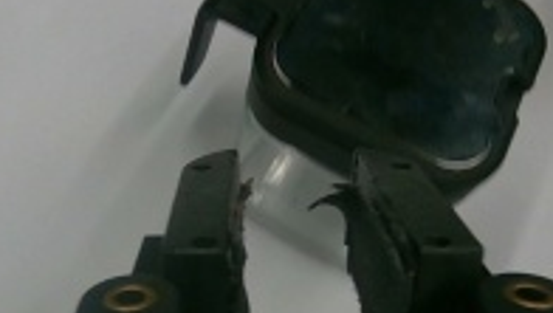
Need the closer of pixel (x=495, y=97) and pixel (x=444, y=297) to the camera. pixel (x=444, y=297)
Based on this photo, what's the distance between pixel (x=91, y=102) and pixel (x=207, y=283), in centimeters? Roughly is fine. 19
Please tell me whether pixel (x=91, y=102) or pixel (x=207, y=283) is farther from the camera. pixel (x=91, y=102)
